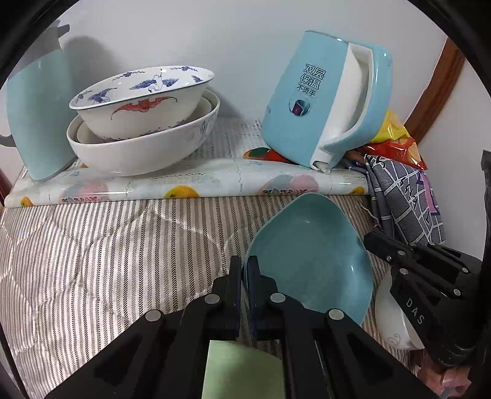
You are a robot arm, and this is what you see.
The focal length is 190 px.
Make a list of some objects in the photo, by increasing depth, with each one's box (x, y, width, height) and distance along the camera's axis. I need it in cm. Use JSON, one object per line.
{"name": "white patterned bowl", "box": [69, 66, 145, 75], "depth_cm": 11.6}
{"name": "white patterned bowl", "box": [67, 90, 153, 86], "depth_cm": 14.6}
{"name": "blue electric kettle", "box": [262, 31, 130, 138], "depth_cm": 17.3}
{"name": "fruit print plastic tablecloth", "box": [5, 118, 363, 90], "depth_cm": 23.5}
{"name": "red yellow plastic bag", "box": [243, 147, 51, 17], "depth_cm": 26.7}

